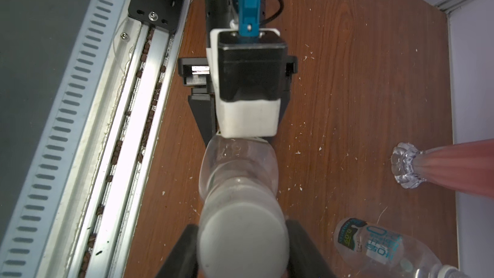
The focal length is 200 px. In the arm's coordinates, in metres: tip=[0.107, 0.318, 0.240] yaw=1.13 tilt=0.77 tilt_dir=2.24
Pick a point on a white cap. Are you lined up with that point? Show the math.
White cap: pixel (243, 249)
Spot straight below the gripper: (235, 233)
Gap right in the picture: about -0.003 m
Gap up in the picture: about -0.001 m
Picture right, in the arm's axes = (cos(yaw), sin(yaw)) = (cos(1.13), sin(1.13)) = (0.427, 0.904)
Picture up, in the arm's axes = (-sin(yaw), cos(yaw)) = (-0.904, 0.427)
Move = gap right * picture right + gap up * picture up = -0.003 * (0.427, 0.904) + (-0.001) * (-0.904, 0.427) = (0.000, -0.003) m
Target = tip + move = (0.107, 0.318) + (0.000, -0.003) = (0.107, 0.315) m
Distance to move = sqrt(0.000^2 + (-0.003)^2) = 0.003 m
Lined up (within 0.02 m)? 0.003 < 0.02, so yes
